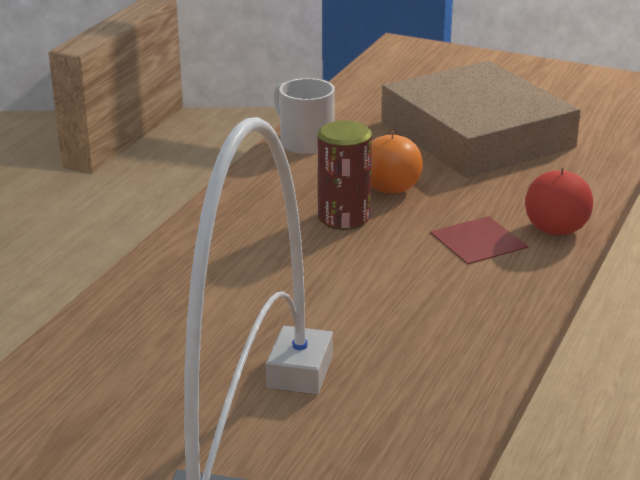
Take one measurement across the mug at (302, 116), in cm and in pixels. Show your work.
Physical size ≈ 7.4 cm
Edge pixels: (280, 116), (334, 116)
Size in pixels = 334 - 280 = 54 px
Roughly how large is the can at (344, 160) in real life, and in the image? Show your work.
Physical size ≈ 13.4 cm
Edge pixels: (344, 120), (344, 229)
Size in pixels = 229 - 120 = 109 px
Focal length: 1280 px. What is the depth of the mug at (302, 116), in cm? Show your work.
Depth = focal length * physical size / size in pixels = 1280 * 7.4 / 54 = 175.4 cm
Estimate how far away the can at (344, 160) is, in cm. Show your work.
Depth = focal length * physical size / size in pixels = 1280 * 13.4 / 109 = 157.4 cm
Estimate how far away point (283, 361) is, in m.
1.28
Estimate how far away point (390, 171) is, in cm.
162.6
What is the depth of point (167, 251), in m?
1.54
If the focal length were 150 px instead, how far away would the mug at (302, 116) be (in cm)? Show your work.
Depth = focal length * physical size / size in pixels = 150 * 7.4 / 54 = 20.6 cm
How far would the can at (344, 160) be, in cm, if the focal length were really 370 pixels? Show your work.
Depth = focal length * physical size / size in pixels = 370 * 13.4 / 109 = 45.5 cm
